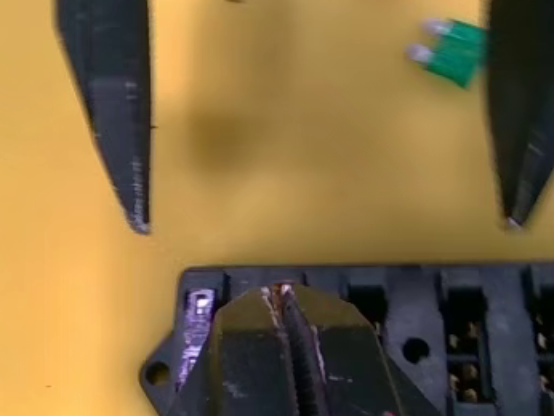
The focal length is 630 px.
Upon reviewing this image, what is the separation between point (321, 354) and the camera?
0.074 meters

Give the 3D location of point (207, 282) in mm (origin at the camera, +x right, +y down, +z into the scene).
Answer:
(-14, 15, 120)

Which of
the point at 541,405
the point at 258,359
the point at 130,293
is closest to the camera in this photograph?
the point at 258,359

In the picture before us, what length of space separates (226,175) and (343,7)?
62 mm

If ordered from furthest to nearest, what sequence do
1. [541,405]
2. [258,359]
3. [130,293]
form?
[130,293]
[541,405]
[258,359]

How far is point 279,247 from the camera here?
14.8cm

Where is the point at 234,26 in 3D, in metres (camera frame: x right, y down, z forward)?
(-0.012, -0.051, 0.178)

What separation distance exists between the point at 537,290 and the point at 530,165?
24mm

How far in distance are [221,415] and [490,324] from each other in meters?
0.066

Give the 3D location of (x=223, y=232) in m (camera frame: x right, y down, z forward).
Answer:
(-0.013, 0.006, 0.149)

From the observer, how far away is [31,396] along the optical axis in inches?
5.16

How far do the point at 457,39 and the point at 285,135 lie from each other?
50 millimetres

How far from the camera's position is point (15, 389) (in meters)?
0.132

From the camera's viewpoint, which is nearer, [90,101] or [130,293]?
[90,101]

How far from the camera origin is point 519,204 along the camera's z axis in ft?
0.404

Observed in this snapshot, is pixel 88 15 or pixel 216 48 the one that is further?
pixel 216 48

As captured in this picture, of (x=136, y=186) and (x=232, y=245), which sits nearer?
(x=136, y=186)

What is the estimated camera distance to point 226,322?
7.8 cm

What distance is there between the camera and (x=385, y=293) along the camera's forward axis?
0.377 feet

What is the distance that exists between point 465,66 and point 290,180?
5.3cm

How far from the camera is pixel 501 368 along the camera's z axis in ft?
0.360

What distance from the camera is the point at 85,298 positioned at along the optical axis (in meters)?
0.141
